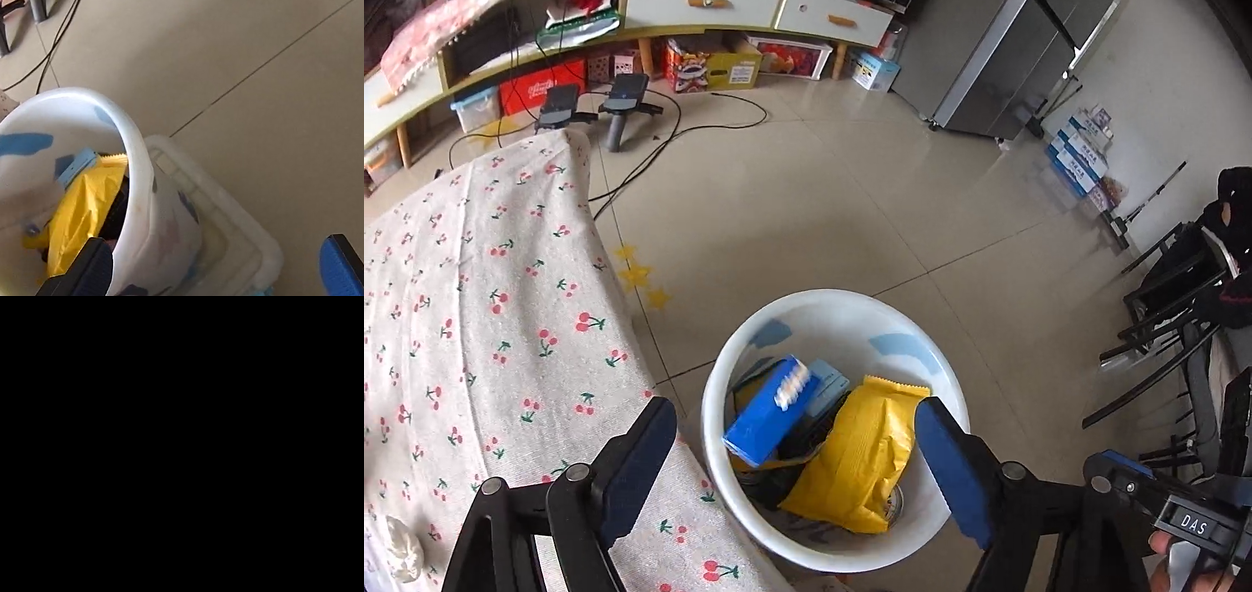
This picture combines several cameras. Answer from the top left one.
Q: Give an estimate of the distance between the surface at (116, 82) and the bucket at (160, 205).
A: About 49.0 cm
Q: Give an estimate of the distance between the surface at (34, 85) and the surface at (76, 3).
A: About 25.7 cm
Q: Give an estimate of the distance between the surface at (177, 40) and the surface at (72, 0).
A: About 41.2 cm
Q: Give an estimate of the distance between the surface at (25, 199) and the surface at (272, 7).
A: About 55.4 cm
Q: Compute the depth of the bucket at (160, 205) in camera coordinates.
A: About 24.5 cm
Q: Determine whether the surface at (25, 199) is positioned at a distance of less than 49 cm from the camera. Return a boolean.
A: True
